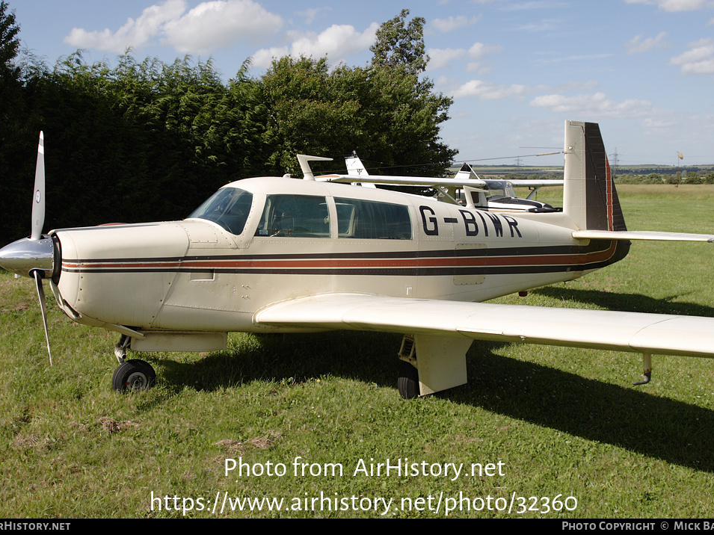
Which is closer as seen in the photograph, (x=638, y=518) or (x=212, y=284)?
(x=638, y=518)

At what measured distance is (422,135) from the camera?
26283 millimetres

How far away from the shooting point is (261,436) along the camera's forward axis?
4465 mm

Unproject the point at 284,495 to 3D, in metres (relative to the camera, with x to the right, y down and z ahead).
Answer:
(-0.52, 1.64, 3.70)

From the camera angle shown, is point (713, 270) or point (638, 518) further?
point (713, 270)

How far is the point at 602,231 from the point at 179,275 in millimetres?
6341

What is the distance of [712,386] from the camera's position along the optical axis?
19.0ft

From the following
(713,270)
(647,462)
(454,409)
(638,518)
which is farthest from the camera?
(713,270)

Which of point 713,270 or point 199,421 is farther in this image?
point 713,270

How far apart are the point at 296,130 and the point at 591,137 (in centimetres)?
987

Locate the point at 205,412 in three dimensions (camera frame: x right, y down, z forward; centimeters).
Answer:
(-144, 137, 486)

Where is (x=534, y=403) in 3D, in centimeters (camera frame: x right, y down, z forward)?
(187, 142, 535)

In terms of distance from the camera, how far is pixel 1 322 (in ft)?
23.0

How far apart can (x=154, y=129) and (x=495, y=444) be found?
1197 cm

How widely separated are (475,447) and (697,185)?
268 feet

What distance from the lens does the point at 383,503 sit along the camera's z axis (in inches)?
144

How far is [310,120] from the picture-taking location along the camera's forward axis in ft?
53.1

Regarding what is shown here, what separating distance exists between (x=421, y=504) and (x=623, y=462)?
1.85 m

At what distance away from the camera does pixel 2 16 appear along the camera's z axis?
1081 centimetres

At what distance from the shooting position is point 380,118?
23502mm

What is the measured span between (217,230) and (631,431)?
445 centimetres

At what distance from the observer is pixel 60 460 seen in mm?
4017

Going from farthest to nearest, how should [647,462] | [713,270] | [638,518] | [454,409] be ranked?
[713,270]
[454,409]
[647,462]
[638,518]
